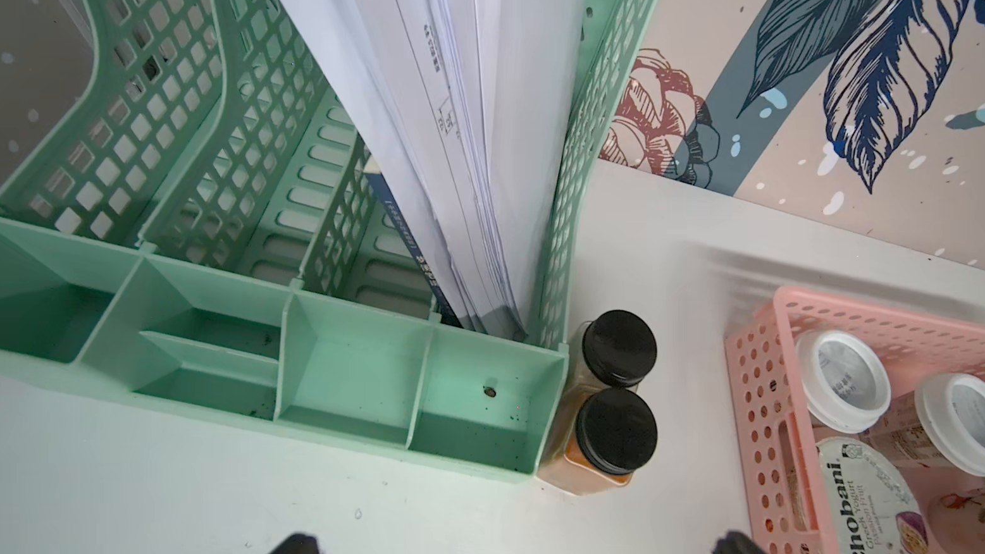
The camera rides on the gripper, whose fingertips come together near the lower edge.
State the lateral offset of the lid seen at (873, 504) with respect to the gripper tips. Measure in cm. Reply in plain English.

Compared with the fingertips, the lid seen at (873, 504) sits off to the side by 24.8 cm right.

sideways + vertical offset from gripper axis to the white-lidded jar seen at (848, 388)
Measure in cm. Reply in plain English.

The sideways and vertical offset from the gripper's axis to the white-lidded jar seen at (848, 388) is 24.3 cm right and 10.3 cm down.

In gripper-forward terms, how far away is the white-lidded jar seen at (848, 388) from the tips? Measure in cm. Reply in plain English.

To be level with the white-lidded jar seen at (848, 388), the gripper must still advance 19.2 cm.

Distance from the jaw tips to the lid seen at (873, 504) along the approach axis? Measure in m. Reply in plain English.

Moving straight along its axis, the tool tip reaches the level of the lid seen at (873, 504) after 0.144 m.

